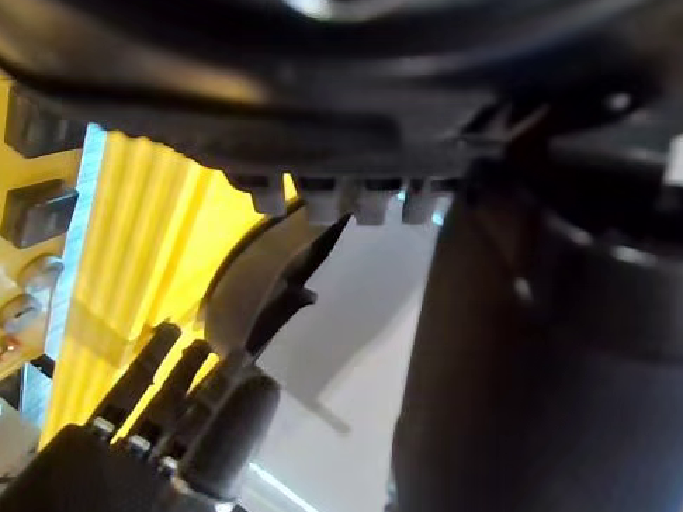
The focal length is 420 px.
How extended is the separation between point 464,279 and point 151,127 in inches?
1.87

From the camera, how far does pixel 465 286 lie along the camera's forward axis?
5.6 cm

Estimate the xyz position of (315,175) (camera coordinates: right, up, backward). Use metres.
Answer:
(-0.005, 0.015, -0.077)

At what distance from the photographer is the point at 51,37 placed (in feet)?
0.150

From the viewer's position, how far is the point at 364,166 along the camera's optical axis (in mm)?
66

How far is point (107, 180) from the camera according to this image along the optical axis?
190mm

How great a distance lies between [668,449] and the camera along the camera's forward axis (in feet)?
0.144

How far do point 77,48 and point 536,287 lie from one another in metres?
0.057

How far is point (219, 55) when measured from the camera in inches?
1.76

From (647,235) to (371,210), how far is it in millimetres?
80

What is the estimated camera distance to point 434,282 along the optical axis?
6.3cm

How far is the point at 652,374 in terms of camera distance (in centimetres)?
4.2

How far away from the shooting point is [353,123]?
2.02 inches

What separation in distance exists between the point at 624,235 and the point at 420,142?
0.026 metres

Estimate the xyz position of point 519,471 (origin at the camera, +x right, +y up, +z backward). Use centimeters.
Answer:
(2.2, -2.6, -5.1)

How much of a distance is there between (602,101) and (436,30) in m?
0.021

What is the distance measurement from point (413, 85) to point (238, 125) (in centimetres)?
2.3

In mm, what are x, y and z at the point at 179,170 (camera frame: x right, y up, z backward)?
(-66, 34, -173)
